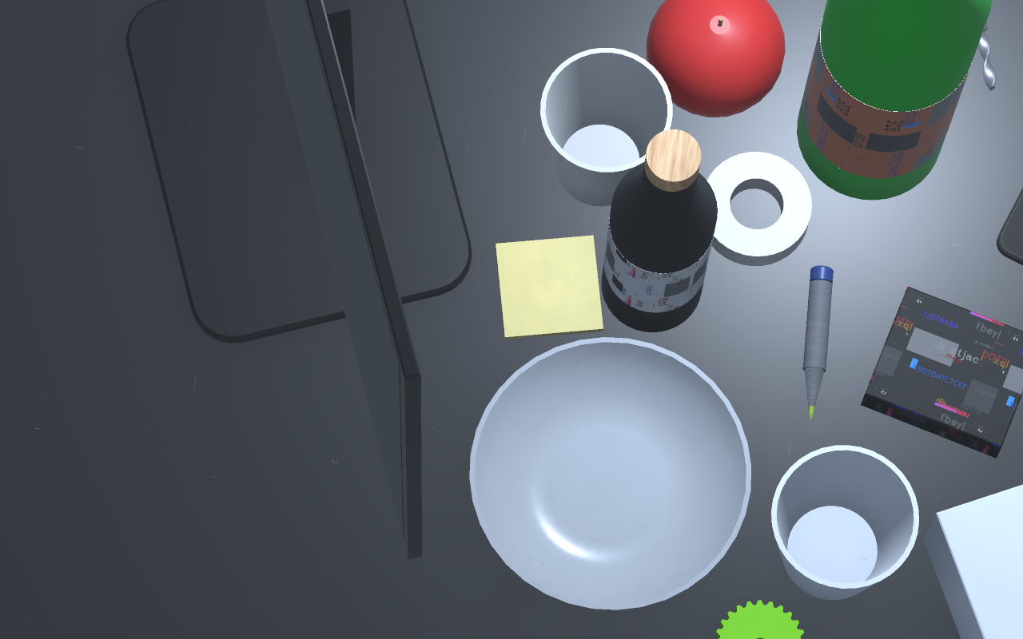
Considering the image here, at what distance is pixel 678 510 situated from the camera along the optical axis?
7.939 feet

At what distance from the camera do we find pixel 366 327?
7.038ft

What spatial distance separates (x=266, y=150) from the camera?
2.47 meters

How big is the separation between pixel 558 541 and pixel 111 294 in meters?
0.30

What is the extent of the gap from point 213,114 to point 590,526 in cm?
33.6

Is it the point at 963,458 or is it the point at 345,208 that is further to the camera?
the point at 963,458

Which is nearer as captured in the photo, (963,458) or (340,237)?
(340,237)

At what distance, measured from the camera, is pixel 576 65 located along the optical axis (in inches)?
94.89

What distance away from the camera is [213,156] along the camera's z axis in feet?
8.11

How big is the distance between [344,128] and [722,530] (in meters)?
0.51

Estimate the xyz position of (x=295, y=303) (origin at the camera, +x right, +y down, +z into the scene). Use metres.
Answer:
(-0.127, -0.010, 2.446)

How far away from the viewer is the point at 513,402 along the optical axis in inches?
95.22

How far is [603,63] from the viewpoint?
2417 millimetres

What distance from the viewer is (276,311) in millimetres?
2444

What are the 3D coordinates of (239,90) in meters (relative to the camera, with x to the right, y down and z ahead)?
(-0.163, -0.137, 2.484)

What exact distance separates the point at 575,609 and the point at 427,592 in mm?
86

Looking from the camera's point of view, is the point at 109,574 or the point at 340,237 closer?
the point at 340,237
